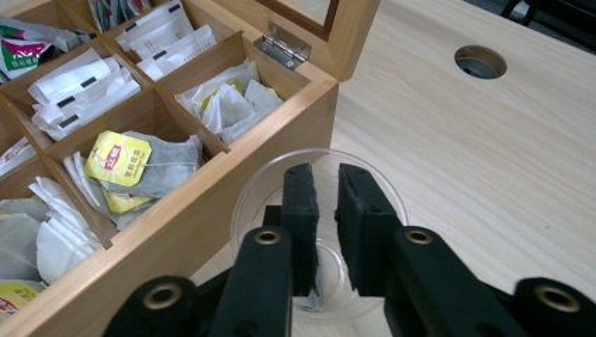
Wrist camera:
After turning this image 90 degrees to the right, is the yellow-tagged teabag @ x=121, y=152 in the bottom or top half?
Top
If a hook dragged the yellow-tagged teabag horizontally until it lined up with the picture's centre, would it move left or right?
Right
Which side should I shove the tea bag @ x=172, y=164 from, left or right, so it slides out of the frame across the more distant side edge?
Left
